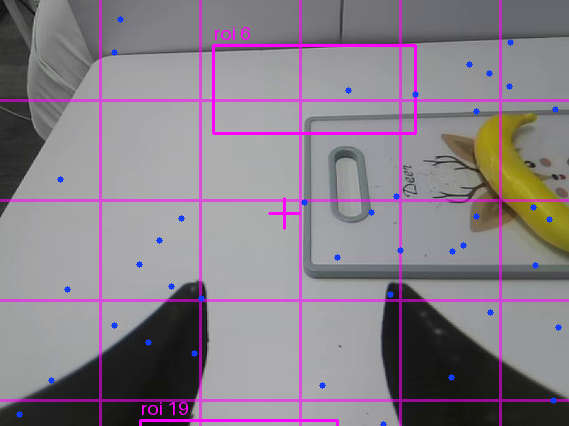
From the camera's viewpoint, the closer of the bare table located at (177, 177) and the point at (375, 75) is the bare table located at (177, 177).
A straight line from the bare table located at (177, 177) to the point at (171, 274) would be 13.0 cm long.
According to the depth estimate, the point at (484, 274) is 38.6 cm from the camera.
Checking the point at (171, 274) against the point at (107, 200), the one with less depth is the point at (171, 274).
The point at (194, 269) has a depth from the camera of 41.1 cm.
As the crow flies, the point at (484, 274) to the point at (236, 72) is 42.8 cm.
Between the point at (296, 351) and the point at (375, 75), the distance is 40.3 cm.
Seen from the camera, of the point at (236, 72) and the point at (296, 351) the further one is the point at (236, 72).
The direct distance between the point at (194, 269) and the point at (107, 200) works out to 14.3 cm.
